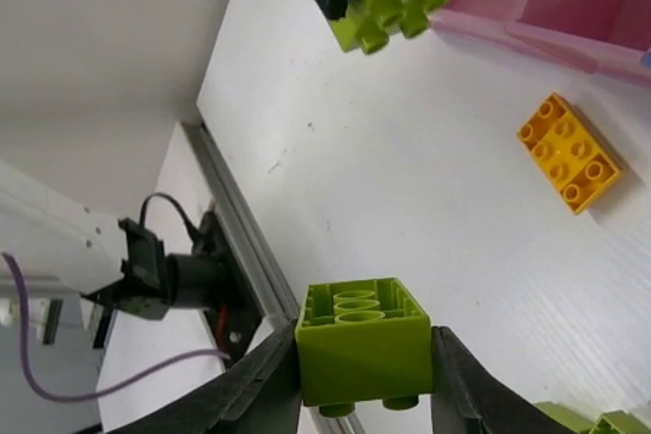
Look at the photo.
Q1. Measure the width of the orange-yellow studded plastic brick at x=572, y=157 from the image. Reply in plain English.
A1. Close to 3.1 cm.

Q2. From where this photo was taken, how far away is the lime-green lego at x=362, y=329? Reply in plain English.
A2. That's 13.1 cm.

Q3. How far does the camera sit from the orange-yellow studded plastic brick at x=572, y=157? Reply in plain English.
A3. 29.0 cm.

